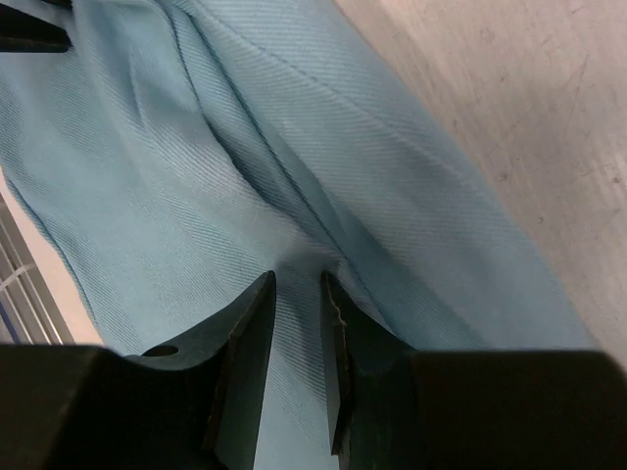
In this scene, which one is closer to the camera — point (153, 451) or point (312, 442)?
point (153, 451)

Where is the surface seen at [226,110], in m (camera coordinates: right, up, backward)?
(-0.034, 0.050, -0.148)

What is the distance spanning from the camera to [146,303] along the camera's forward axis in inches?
8.18

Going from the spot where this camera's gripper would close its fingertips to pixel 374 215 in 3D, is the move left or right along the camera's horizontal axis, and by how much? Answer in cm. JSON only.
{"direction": "right", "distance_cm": 2.7}

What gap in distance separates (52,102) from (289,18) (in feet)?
0.482

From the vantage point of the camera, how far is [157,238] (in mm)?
190

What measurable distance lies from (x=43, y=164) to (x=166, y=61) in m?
0.111

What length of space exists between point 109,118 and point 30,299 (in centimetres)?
18.7

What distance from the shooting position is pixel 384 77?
0.119 metres

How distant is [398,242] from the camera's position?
13.0 centimetres

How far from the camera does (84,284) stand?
22.8 centimetres

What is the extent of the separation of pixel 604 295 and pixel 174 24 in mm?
172

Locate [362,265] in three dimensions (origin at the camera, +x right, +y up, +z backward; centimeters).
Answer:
(1.8, -0.9, -14.3)

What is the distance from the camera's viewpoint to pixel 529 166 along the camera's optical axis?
10.7cm

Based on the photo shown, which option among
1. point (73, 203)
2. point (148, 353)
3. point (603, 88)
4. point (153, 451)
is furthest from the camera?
point (73, 203)

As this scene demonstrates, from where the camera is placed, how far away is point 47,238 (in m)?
0.220

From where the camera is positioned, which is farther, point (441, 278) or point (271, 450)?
point (271, 450)

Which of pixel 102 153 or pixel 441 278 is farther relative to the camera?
pixel 102 153

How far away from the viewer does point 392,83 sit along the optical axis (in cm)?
11.9

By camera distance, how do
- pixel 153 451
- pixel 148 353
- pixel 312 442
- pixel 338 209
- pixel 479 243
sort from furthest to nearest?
pixel 312 442 > pixel 338 209 > pixel 479 243 > pixel 148 353 > pixel 153 451

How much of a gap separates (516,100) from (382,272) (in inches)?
2.69

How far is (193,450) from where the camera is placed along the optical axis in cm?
6.4

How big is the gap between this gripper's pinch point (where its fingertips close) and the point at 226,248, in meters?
0.037

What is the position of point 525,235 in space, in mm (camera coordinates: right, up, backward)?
(63, 2, -113)

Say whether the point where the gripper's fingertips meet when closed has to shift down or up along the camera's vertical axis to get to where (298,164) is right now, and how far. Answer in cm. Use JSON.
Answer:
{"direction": "up", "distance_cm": 4.5}

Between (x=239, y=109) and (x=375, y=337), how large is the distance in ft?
0.339

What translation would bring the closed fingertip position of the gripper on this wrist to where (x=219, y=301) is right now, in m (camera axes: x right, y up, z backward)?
(-0.038, -0.012, -0.030)
